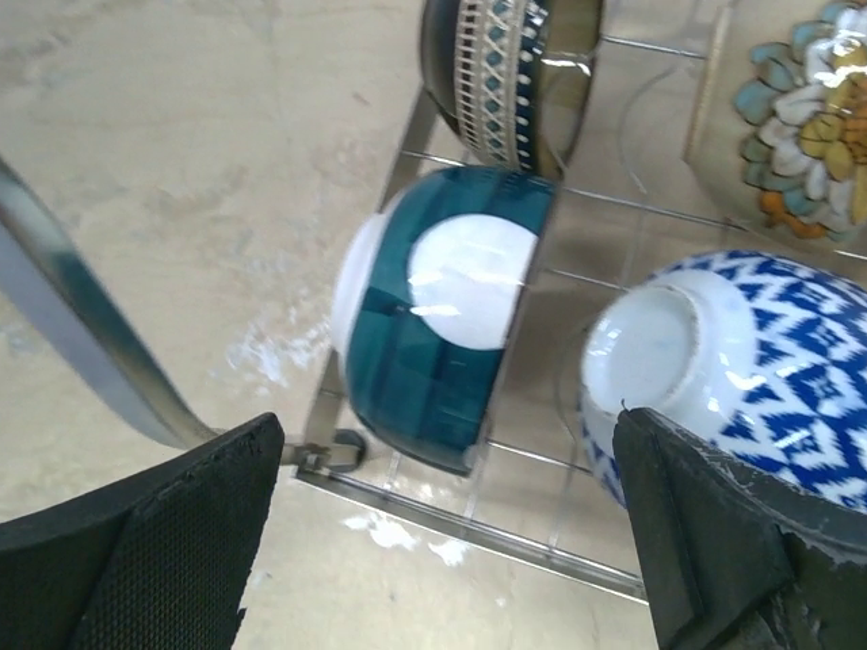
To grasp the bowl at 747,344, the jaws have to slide right.
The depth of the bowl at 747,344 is 0.167 m.
